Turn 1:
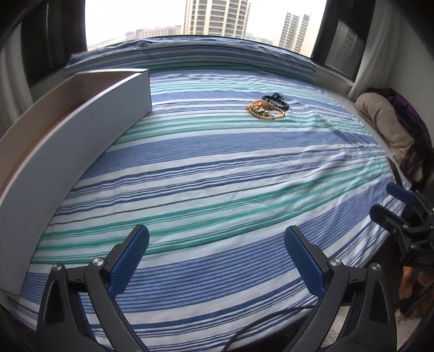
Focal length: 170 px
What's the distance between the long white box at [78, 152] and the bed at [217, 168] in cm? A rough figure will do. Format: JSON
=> {"estimate_cm": 23}
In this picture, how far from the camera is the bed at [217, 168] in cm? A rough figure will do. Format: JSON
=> {"estimate_cm": 26}
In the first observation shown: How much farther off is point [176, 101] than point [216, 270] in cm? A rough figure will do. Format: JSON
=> {"estimate_cm": 20}
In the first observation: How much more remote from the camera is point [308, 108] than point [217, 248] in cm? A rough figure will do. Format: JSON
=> {"estimate_cm": 25}
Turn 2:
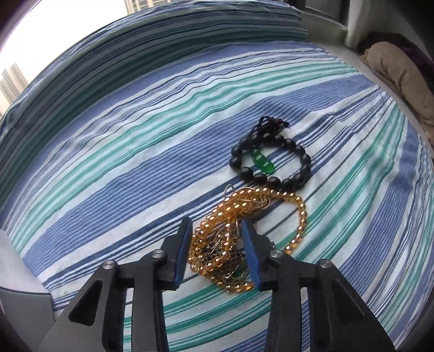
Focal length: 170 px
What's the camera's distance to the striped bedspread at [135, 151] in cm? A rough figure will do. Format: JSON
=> {"estimate_cm": 18}
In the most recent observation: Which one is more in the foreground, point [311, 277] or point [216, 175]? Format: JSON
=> {"estimate": "point [311, 277]"}
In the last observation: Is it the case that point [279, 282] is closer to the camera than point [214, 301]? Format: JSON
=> {"estimate": true}
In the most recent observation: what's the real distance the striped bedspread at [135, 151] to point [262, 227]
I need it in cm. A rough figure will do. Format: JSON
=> {"estimate_cm": 16}
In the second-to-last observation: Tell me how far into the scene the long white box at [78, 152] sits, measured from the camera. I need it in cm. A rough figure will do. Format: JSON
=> {"estimate_cm": 19}
